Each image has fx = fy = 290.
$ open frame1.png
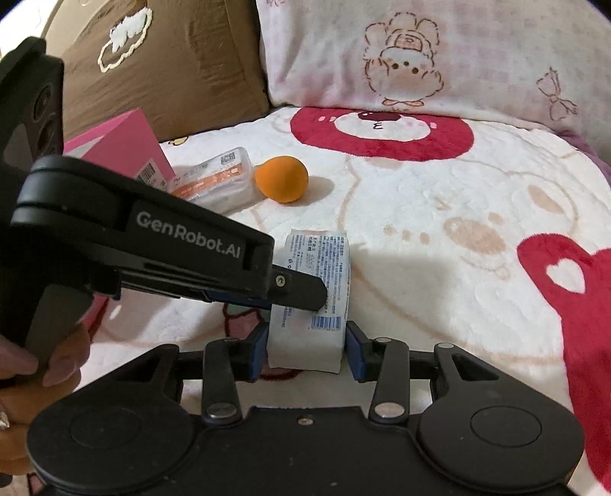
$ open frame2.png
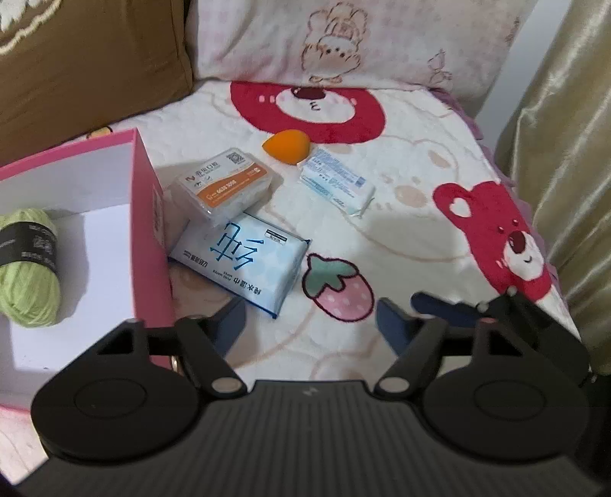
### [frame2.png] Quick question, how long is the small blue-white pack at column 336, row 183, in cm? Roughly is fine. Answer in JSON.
{"result_cm": 9}

